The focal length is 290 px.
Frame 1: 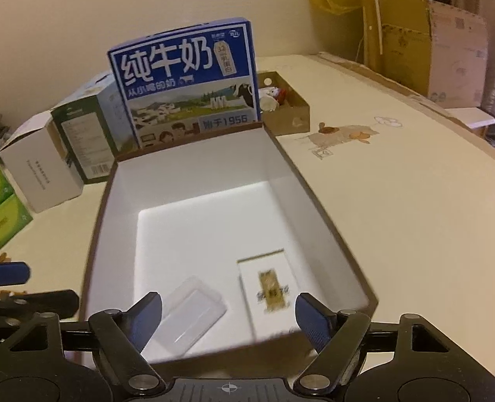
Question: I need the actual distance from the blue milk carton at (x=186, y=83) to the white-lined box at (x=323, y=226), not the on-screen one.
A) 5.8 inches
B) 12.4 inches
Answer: B)

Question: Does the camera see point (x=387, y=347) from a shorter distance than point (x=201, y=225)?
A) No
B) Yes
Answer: B)

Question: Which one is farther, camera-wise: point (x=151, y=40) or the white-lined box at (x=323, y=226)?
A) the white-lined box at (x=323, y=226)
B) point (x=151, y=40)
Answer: B)

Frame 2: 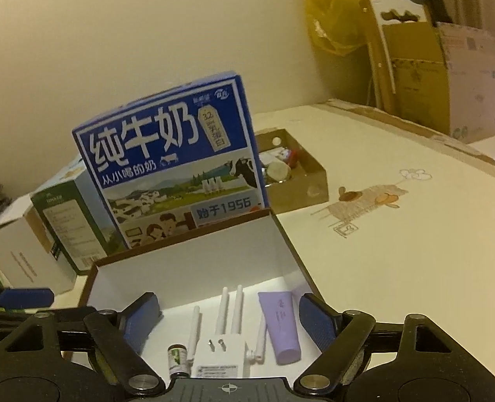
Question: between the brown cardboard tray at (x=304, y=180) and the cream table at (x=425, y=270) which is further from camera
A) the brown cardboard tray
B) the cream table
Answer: A)

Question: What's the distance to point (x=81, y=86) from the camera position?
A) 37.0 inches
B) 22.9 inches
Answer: A)

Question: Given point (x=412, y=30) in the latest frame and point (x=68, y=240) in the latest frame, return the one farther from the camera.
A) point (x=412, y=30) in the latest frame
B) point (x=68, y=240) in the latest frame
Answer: A)

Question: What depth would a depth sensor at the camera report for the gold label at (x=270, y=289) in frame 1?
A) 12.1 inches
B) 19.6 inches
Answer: A)

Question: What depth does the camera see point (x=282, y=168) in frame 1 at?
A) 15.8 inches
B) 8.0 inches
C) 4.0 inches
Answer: A)

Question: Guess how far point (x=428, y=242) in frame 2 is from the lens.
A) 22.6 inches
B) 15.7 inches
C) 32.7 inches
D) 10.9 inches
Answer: B)

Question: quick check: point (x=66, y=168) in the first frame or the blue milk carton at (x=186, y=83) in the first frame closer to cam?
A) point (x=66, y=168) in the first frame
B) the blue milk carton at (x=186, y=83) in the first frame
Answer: B)

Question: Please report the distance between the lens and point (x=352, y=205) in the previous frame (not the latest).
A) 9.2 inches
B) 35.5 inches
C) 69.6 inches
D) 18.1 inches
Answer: D)

